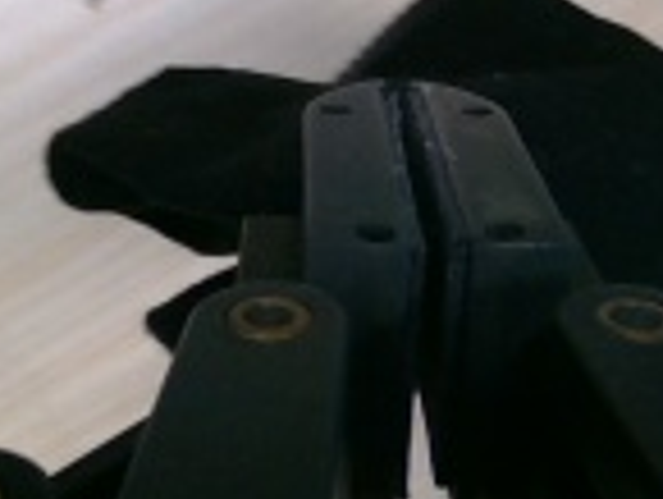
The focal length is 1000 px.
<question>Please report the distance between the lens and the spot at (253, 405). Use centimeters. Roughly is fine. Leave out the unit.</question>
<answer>7</answer>
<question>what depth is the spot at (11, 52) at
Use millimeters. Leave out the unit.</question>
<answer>287</answer>
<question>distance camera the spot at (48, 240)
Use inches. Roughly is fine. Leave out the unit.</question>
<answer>11</answer>
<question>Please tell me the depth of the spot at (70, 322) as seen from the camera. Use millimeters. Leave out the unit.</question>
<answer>294</answer>
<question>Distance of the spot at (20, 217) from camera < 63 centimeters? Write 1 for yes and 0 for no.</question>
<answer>1</answer>
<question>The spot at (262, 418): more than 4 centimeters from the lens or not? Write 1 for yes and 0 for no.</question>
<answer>1</answer>
